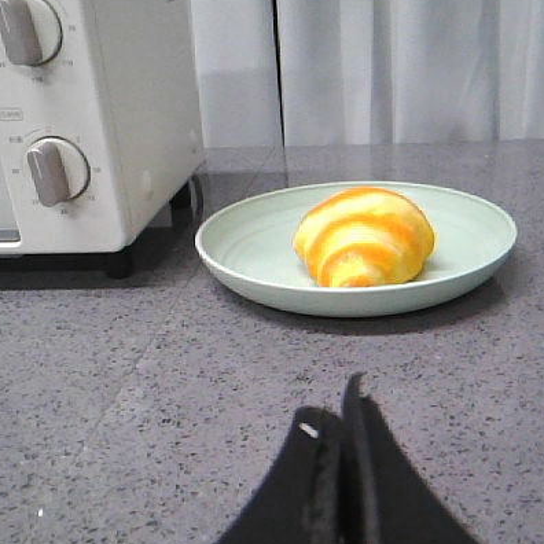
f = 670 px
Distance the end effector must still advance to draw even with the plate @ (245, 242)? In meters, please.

Estimated 0.334 m.

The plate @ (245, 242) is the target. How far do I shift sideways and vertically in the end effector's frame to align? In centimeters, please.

You'd move 5.9 cm left and 7.0 cm down.

